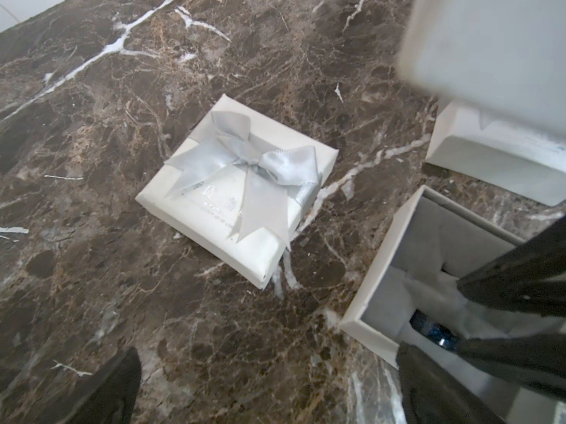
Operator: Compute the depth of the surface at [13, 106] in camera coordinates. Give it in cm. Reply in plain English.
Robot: The camera depth at the surface at [13, 106] is 18.8 cm.
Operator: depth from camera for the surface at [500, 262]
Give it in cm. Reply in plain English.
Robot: From the look of it, the surface at [500, 262] is 9.5 cm from the camera.
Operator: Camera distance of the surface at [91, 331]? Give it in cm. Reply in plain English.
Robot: The surface at [91, 331] appears at a camera distance of 13.0 cm.
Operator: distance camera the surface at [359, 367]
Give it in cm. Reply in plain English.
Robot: The photo places the surface at [359, 367] at a depth of 12.8 cm.
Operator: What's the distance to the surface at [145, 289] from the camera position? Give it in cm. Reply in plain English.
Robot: The photo places the surface at [145, 289] at a depth of 13.9 cm.
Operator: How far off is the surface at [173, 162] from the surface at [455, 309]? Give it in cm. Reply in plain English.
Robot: From the surface at [455, 309] to the surface at [173, 162] it is 14.5 cm.
